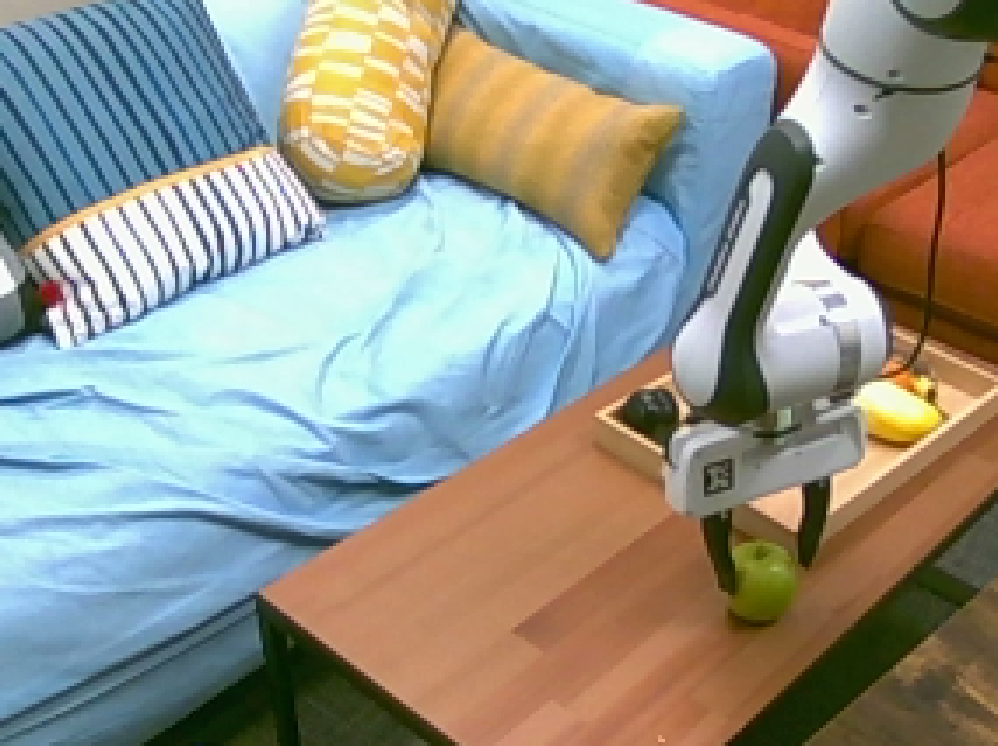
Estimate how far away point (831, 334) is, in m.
1.082
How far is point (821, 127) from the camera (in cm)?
95.5
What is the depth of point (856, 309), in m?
1.094
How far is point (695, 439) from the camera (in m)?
1.214
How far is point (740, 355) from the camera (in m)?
1.046
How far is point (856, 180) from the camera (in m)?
0.962
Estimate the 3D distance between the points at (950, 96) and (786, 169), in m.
0.117
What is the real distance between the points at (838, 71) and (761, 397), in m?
0.252
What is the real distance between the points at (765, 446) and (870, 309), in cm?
19.1
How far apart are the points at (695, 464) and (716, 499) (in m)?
0.045
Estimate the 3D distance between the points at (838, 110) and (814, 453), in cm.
40.2
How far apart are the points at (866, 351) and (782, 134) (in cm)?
21.1
